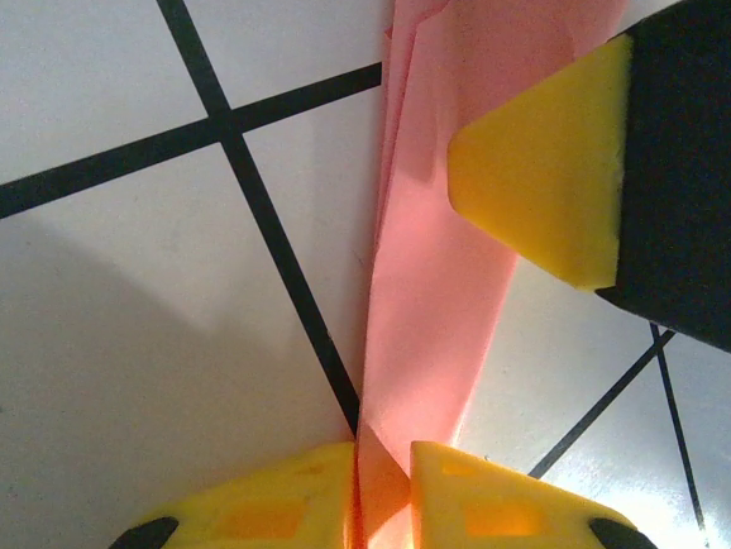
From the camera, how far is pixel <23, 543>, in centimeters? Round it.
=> roughly 7 cm
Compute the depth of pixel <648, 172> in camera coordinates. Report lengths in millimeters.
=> roughly 64 mm
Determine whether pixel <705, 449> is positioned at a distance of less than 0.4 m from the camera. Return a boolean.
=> true
